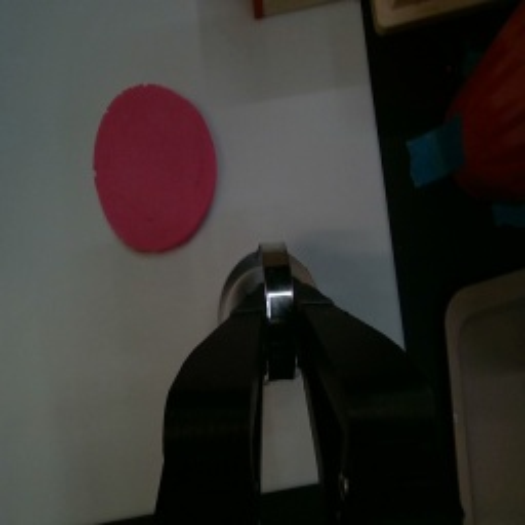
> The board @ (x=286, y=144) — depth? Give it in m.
0.213
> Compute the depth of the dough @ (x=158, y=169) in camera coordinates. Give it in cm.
20.6
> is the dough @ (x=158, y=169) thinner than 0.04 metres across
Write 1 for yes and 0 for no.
0
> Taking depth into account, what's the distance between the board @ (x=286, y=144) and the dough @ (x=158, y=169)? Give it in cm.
8.4
